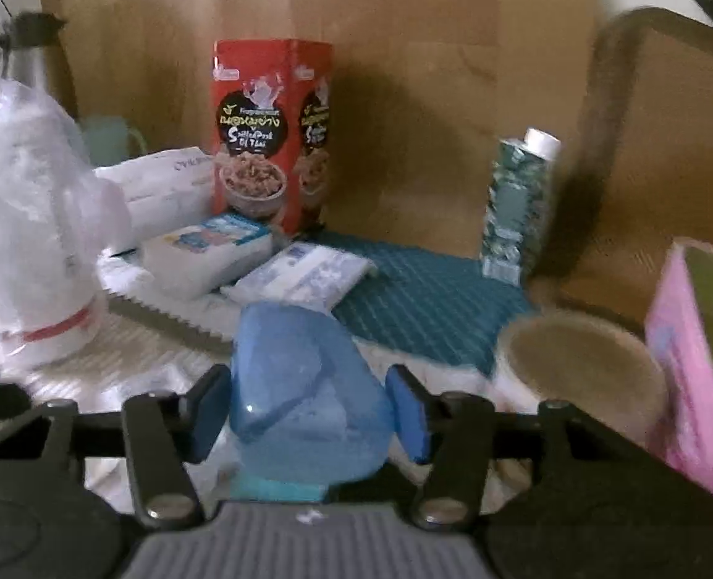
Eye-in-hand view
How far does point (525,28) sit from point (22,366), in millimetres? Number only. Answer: 463
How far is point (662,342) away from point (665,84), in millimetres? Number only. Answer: 224
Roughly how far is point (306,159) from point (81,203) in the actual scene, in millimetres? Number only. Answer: 200
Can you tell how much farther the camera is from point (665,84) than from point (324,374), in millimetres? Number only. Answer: 172
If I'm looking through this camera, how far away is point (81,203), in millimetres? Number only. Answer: 241
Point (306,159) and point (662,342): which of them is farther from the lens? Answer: point (306,159)
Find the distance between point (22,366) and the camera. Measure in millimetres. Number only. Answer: 226
